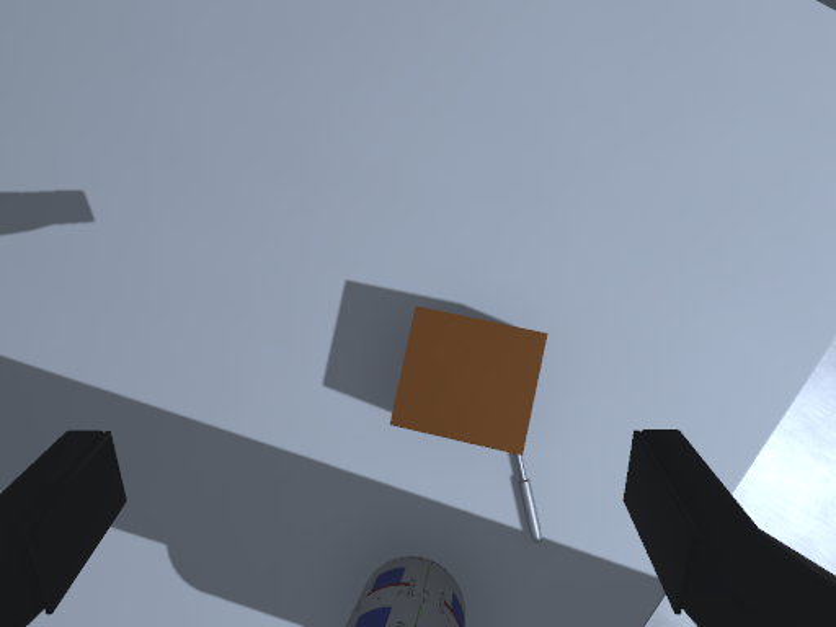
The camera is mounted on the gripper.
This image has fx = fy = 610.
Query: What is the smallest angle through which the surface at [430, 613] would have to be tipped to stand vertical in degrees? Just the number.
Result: 0
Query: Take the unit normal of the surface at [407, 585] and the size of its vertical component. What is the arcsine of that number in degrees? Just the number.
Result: 0
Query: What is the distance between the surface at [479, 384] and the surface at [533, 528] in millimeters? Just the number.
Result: 104
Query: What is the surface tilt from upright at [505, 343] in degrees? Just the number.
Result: 90
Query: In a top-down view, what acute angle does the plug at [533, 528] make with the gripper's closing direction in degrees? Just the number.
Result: 78
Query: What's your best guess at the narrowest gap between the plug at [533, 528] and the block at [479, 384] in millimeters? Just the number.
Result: 5
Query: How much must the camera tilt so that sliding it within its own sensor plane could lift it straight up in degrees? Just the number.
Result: 83
